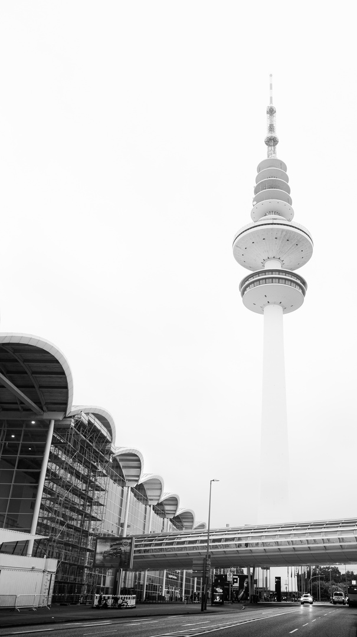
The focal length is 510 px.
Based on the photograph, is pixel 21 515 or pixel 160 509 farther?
pixel 160 509

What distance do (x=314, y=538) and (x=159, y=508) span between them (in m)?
36.8

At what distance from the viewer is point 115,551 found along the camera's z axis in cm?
3666

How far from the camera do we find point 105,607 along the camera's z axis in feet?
112

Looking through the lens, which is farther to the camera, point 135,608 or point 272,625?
point 135,608

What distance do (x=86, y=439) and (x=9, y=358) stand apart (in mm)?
13108

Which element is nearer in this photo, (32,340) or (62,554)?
(32,340)

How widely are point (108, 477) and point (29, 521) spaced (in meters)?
13.1

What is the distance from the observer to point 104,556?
3694cm

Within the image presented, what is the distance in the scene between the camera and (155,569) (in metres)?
58.4

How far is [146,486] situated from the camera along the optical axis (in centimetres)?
7038

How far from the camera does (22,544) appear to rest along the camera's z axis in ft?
126

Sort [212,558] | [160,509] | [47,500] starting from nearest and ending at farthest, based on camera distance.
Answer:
[47,500]
[212,558]
[160,509]

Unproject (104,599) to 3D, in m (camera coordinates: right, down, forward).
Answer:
(-5.01, 18.96, 34.34)

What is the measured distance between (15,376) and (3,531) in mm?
13171

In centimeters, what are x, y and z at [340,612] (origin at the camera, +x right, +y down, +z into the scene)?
(1220, 2212, 3831)

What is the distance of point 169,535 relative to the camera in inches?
2255

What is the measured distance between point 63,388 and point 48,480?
7.99 m

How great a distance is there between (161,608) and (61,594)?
28.7ft

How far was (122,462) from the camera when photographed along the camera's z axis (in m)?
60.2

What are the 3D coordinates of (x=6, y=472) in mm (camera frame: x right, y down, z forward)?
(-15000, 13428, 44500)

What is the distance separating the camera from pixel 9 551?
3844 cm

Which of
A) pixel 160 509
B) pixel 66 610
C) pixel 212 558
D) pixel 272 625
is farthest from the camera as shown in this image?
pixel 160 509
